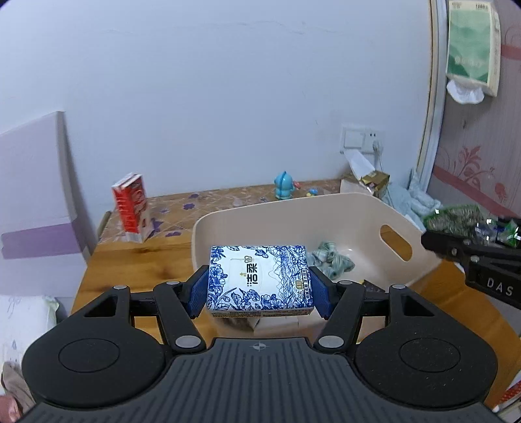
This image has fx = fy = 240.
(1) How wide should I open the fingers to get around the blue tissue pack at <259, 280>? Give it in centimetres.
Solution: ~5.6 cm
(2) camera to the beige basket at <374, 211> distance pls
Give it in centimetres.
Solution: ~37.2 cm
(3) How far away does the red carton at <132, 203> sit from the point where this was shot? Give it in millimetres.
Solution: ~402 mm
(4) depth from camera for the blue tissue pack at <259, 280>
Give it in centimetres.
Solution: ~12.9 cm
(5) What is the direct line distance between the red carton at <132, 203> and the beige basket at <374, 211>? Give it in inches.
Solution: ~16.7 in
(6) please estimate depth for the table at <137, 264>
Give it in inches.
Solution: ~15.6 in
